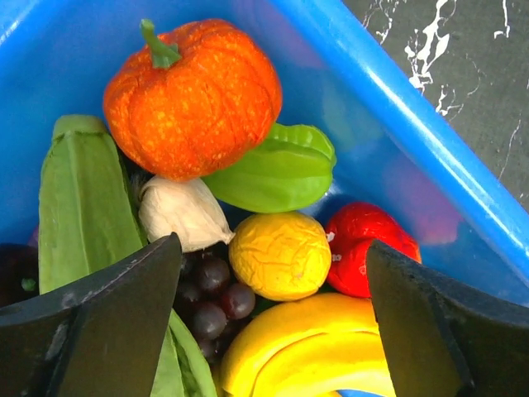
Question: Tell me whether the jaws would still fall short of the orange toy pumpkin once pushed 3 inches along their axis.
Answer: no

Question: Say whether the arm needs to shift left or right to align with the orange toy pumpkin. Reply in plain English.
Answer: The orange toy pumpkin lies to the gripper's left.

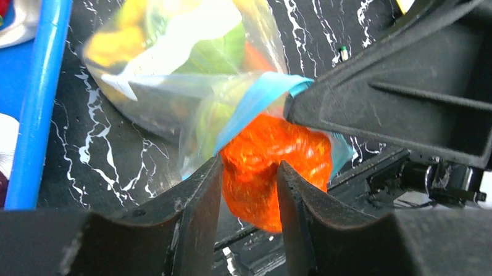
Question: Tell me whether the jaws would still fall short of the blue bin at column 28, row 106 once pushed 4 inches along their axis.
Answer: no

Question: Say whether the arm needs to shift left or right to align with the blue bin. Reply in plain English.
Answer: The blue bin lies to the gripper's left.

